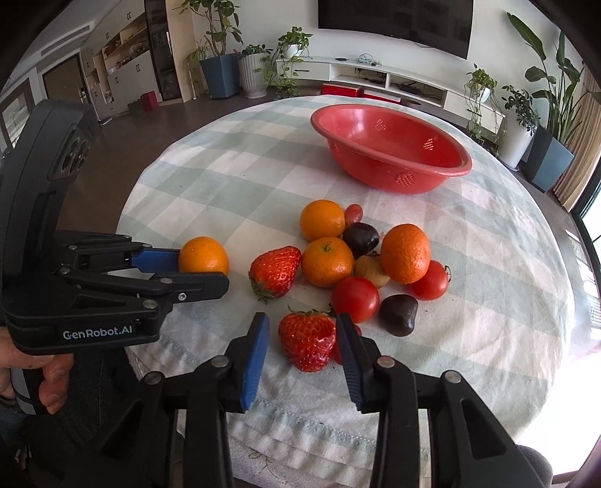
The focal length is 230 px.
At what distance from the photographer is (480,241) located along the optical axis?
0.196m

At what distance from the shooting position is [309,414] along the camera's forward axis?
4.57 inches

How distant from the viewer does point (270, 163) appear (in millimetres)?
270

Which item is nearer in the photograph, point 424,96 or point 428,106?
point 424,96

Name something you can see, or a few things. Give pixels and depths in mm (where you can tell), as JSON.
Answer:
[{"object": "red plastic colander bowl", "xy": [390, 150]}, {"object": "red strawberry", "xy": [308, 342], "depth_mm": 123}]

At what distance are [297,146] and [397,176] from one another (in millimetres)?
163

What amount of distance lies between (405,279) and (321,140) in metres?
0.256

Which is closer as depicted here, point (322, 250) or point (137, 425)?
point (137, 425)

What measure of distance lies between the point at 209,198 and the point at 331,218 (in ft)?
0.465

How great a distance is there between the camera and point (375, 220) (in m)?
0.213

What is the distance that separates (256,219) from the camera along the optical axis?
0.214m

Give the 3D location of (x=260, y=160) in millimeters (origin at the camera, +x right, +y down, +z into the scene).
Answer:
(-53, -131, 276)

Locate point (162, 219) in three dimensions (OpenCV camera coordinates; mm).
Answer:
(-154, -46, 219)

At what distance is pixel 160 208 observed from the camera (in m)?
0.229

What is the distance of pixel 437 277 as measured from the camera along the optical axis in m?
0.147

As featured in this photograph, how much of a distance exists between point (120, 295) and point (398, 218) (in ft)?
0.759

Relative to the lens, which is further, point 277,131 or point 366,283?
point 277,131

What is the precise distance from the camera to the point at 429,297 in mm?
150
